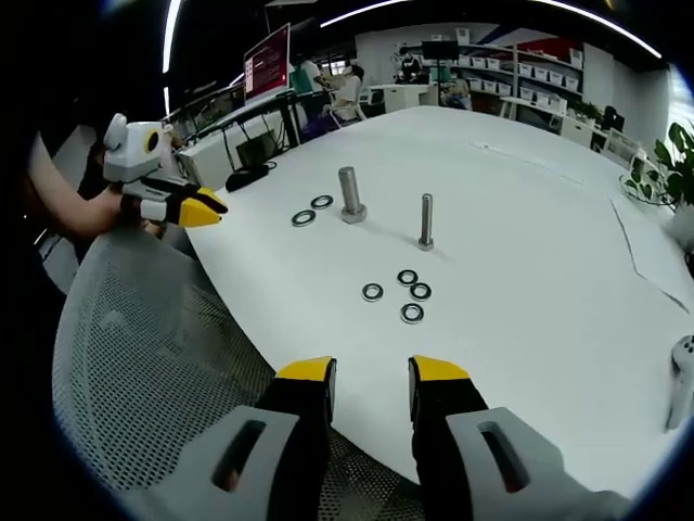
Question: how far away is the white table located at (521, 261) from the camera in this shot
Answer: 0.204 m

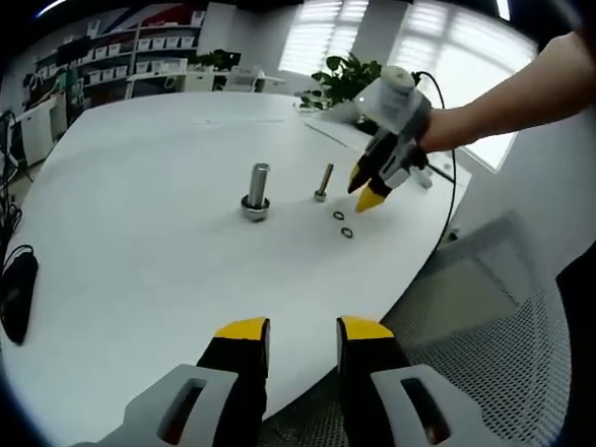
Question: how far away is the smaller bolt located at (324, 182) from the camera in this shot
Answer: 0.322 m

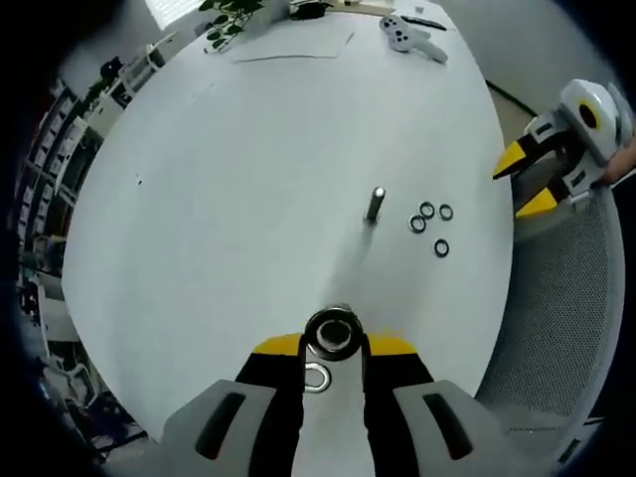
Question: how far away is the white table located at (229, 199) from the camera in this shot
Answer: 0.228 m

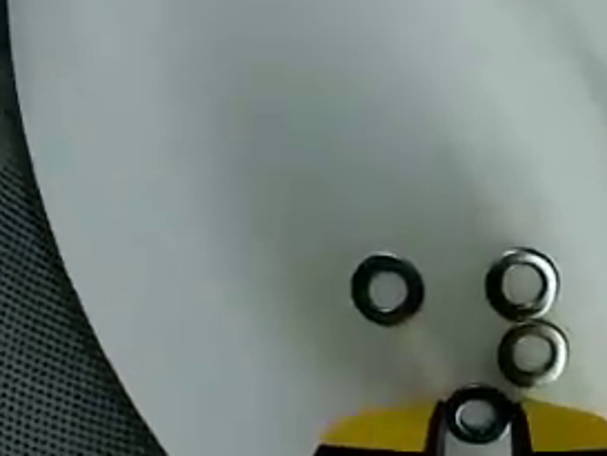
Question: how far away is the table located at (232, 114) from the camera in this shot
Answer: 0.138 m

